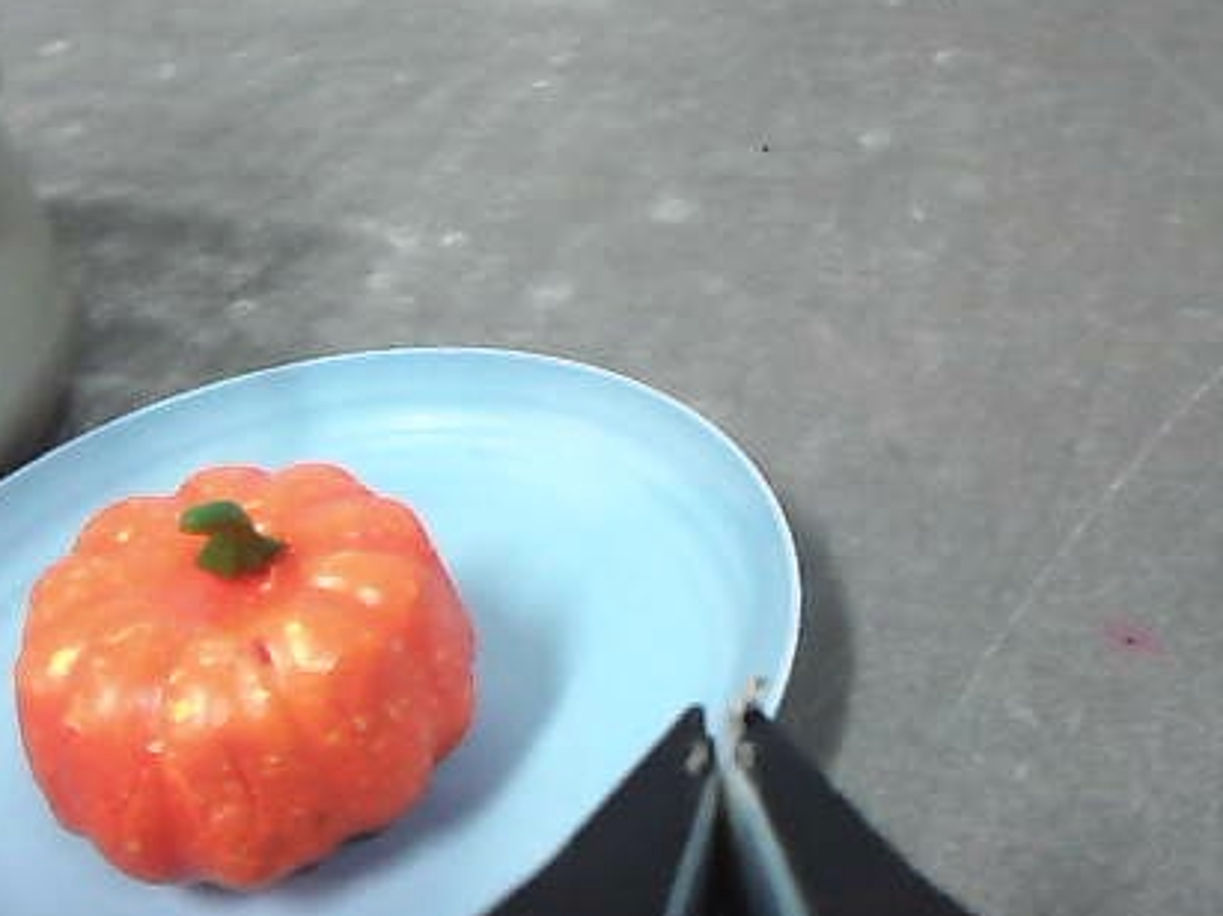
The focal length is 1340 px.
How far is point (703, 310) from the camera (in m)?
0.41
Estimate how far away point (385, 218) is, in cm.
46.8
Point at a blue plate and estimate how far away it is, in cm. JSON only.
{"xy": [611, 536], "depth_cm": 31.6}
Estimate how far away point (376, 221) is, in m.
0.47
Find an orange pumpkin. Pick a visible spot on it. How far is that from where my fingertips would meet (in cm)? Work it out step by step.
Where the fingertips would meet: at (721, 739), depth ≈ 13.4 cm
Orange pumpkin: at (245, 694), depth ≈ 21.8 cm
Forward = object depth - fingertip depth = 21.8 - 13.4 = 8.4 cm
Right of the fingertips ≈ -7.7 cm
Down from the fingertips ≈ 0.9 cm
Distance = √(forward² + right² + down²) = √(8.4² + (-7.7)² + 0.9²) = 11.4 cm
